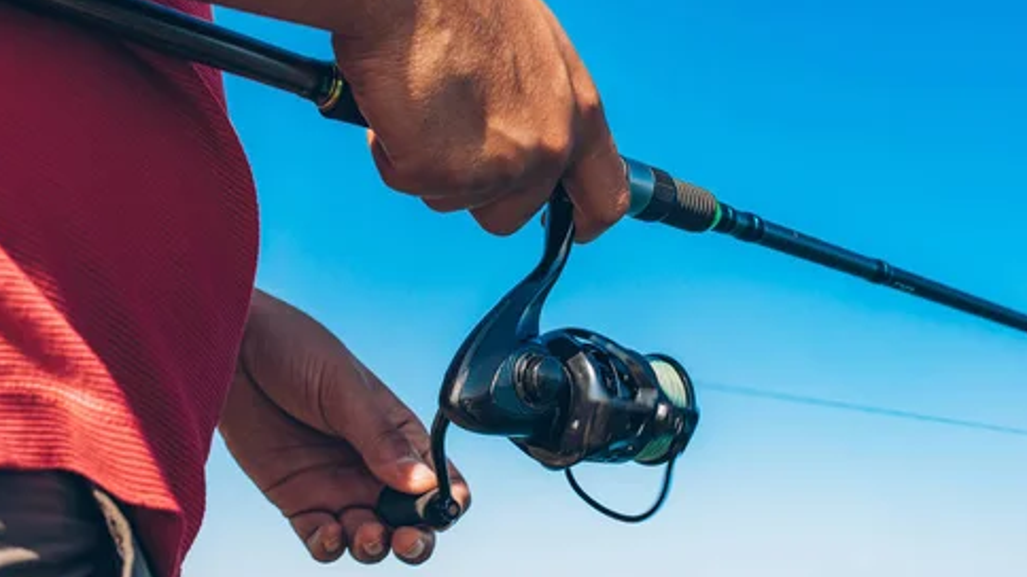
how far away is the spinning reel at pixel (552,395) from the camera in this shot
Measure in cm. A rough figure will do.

The depth is 100 cm.

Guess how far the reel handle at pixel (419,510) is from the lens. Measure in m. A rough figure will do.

1.00 m, roughly.

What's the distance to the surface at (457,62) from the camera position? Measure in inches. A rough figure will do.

Its depth is about 31 in.

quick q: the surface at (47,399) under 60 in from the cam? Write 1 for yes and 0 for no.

1

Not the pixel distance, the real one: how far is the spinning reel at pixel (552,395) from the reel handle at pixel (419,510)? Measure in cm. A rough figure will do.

9 cm

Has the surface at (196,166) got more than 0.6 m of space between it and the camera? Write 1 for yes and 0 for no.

1

